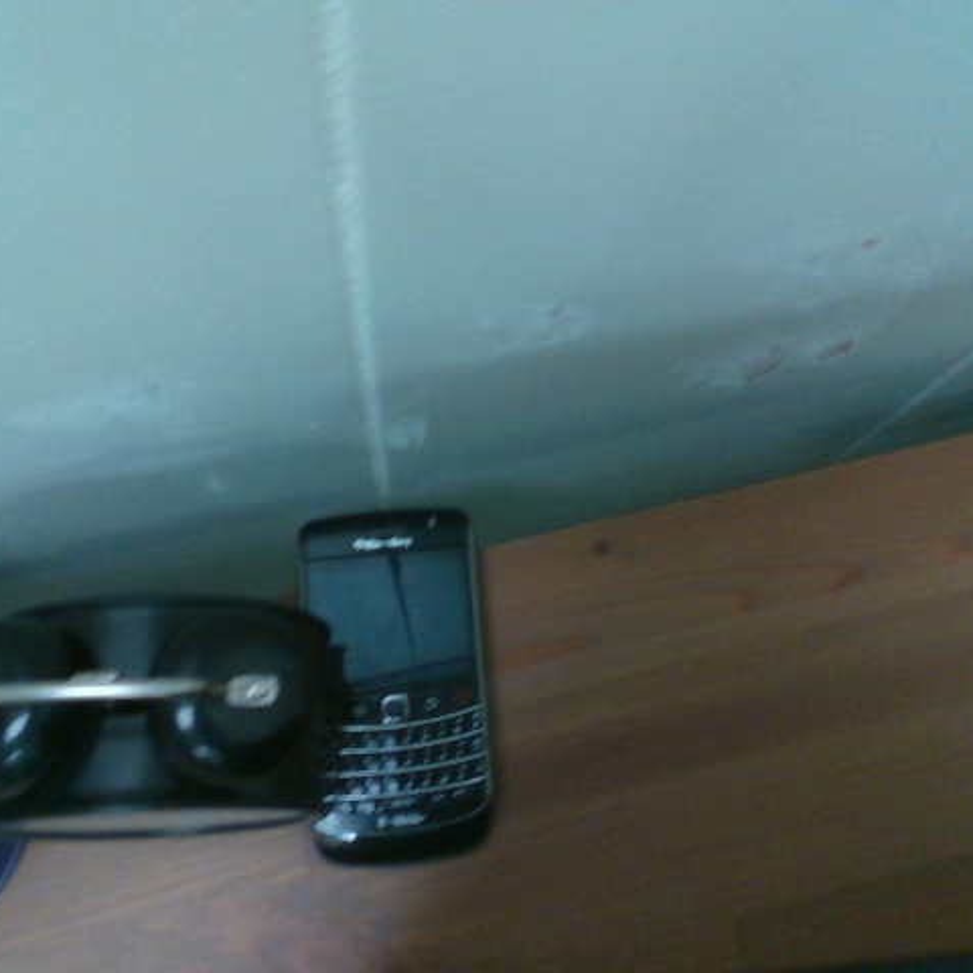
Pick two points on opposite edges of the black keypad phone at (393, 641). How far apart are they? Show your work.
Physical size ≈ 10.4 cm
Edges: (386, 513), (406, 843)
Apparent size = sqrt((406 - 386)^2 + (843 - 513)^2) = 331 px
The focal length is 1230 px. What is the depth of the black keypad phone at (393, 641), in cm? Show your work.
Distance from the camera = focal length * physical size / apparent size = 1230 * 10.4 / 331 = 38.6 cm
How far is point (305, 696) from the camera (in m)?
0.308
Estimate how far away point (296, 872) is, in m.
0.387
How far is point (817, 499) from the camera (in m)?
0.422
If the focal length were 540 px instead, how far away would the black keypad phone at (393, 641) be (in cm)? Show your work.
Distance from the camera = focal length * physical size / apparent size = 540 * 10.4 / 331 = 17.0 cm
